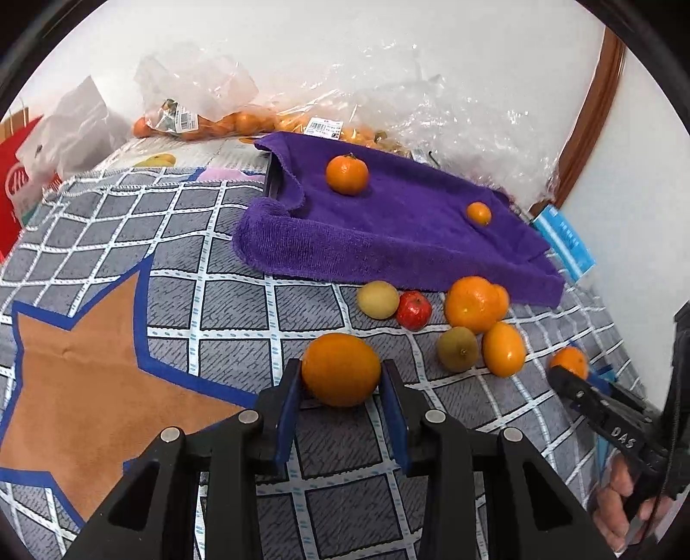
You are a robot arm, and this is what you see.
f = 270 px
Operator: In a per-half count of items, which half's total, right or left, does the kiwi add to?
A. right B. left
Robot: A.
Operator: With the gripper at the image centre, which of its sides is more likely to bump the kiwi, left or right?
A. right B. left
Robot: A.
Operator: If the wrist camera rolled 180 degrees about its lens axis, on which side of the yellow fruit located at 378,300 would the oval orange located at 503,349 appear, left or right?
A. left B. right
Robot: A.
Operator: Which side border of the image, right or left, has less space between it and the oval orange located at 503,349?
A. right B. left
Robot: A.
